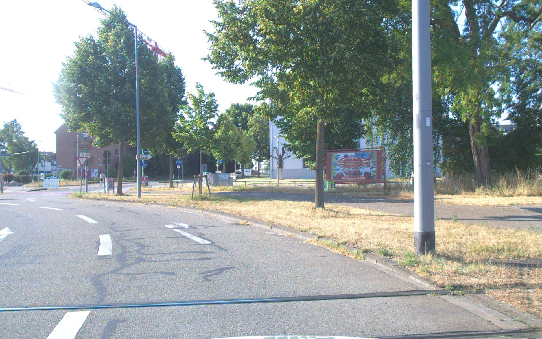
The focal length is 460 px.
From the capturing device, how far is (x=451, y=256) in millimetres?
7820

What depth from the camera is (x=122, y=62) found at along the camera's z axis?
2939cm

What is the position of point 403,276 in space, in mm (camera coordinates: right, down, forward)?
(1900, 1553, 6750)

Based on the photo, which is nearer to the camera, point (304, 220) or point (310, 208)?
point (304, 220)

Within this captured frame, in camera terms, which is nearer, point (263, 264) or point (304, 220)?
point (263, 264)

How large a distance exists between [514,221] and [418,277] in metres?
8.09

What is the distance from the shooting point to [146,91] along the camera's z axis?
31.2 m

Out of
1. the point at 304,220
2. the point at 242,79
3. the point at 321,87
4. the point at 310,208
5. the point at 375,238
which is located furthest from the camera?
the point at 310,208

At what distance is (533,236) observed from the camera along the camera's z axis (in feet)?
31.8

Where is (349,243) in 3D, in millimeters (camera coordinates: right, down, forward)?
(1455, 1440, 8931)

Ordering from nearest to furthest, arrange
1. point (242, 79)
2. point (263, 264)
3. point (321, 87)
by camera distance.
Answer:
point (263, 264) → point (321, 87) → point (242, 79)

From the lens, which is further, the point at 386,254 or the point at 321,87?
the point at 321,87

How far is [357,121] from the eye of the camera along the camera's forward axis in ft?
89.6

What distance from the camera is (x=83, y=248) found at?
30.8 ft

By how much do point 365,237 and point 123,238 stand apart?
5.75m

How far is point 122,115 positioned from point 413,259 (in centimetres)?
2333

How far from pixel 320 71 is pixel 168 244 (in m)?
6.36

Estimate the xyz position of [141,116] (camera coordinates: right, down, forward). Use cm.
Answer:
(-842, -302, 2871)

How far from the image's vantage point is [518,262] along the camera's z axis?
7.56 metres

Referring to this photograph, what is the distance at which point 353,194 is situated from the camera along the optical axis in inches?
961

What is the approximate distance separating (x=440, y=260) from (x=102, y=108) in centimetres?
2430

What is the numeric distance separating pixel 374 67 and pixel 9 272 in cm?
998

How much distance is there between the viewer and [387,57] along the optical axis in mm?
12850
